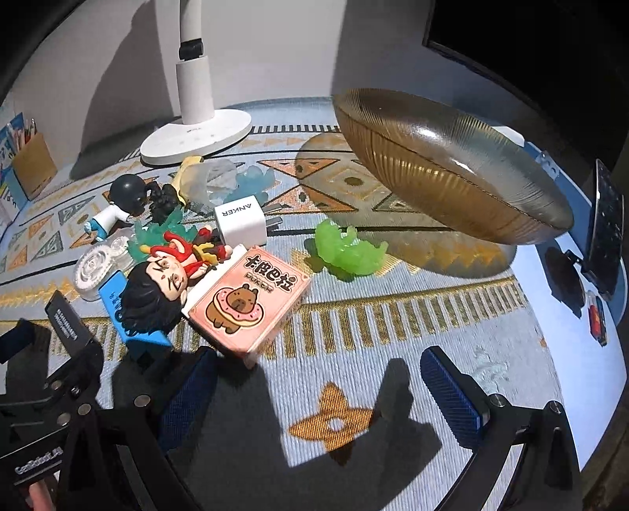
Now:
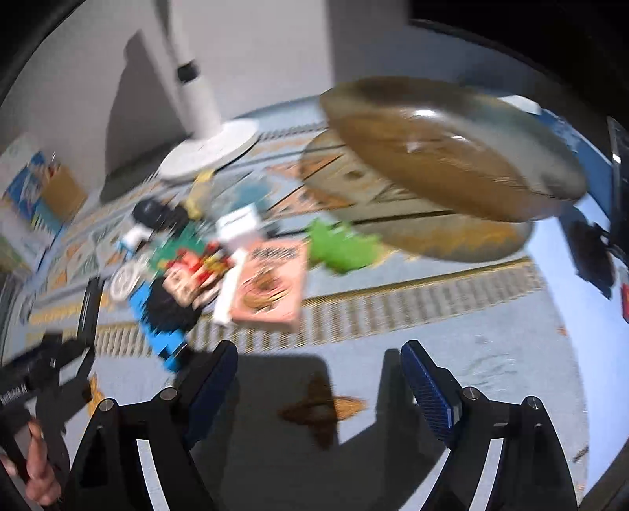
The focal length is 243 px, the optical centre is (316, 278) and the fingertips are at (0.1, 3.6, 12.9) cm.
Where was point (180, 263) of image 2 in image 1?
[166, 250]
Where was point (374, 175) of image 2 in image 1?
[373, 184]
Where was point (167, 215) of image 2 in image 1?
[152, 196]
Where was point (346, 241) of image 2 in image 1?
[355, 246]
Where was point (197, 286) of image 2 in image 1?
[186, 278]
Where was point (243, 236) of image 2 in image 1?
[245, 228]
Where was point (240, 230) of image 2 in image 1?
[242, 221]
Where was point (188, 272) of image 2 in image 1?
[176, 261]
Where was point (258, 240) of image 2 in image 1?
[260, 235]
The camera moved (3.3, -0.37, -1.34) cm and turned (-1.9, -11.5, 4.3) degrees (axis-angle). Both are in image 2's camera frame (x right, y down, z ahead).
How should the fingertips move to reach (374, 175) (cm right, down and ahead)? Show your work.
Match in image 1: (373, 184)
Lens distortion: small
With the camera's turn undone = (373, 184) rotated by (1.9, 11.5, -4.3) degrees = (421, 161)
Shift in x = 421 − 374 = 47 px
Pixels from centre = 421 − 316 = 105 px
Depth = (focal length × move right − pixels from centre × move ahead) ÷ shift = (243 × 3.3 − 105 × (-1.34)) ÷ 47 = (801.9 − (-140.7)) ÷ 47 = 942.6 ÷ 47 = 20.1 cm
Right of the camera ≈ 5.2 cm
Down from the camera ≈ -9.3 cm
From the fingertips = (right, down, depth) − fingertips = (5.2, -9.3, 20.1) − (0.1, 3.6, 12.9) = (5.1, -12.9, 7.2) cm
Would the fingertips close on that exact spot? no
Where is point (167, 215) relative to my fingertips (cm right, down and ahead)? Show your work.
Match in image 1: (152, 196)
Lens distortion: too large to triangulate
Estimated depth ≈ 18.1 cm
Right of the camera ≈ -13.2 cm
Down from the camera ≈ -5.6 cm
From the fingertips = (right, down, depth) − fingertips = (-13.2, -5.6, 18.1) − (0.1, 3.6, 12.9) = (-13.3, -9.2, 5.2) cm
Would the fingertips close on that exact spot? no
